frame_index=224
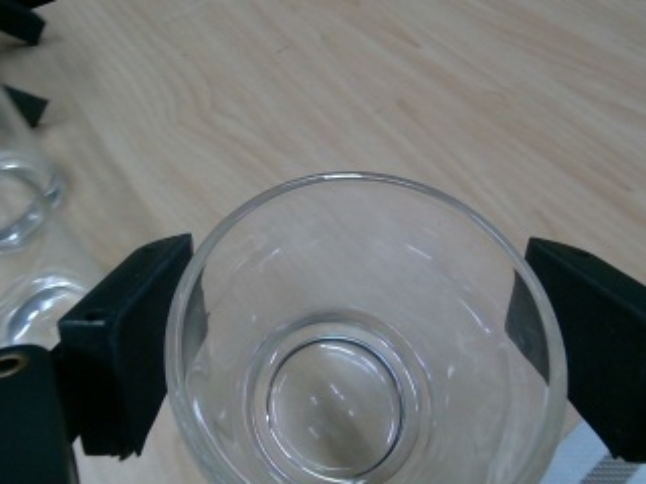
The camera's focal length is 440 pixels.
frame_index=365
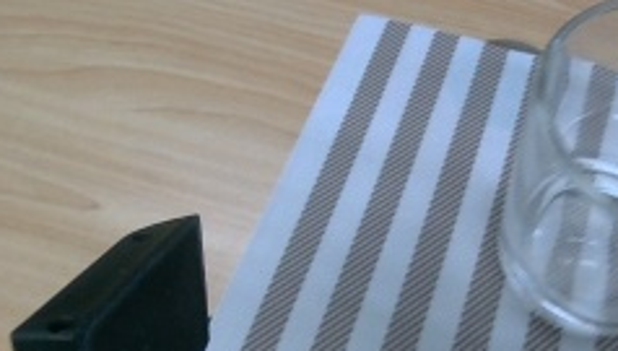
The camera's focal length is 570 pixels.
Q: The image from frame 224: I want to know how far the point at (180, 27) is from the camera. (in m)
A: approximately 0.348 m
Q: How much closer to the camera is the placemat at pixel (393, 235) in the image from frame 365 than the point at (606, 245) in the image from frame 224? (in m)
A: 0.040 m
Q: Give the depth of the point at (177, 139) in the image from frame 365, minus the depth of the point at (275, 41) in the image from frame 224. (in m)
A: -0.095 m
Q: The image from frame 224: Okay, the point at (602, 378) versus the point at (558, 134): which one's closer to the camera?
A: the point at (602, 378)
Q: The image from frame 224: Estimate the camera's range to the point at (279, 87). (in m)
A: approximately 0.312 m
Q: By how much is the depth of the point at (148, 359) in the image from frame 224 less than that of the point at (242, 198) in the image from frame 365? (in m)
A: 0.149 m
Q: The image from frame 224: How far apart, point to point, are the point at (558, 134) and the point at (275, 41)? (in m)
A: approximately 0.215 m
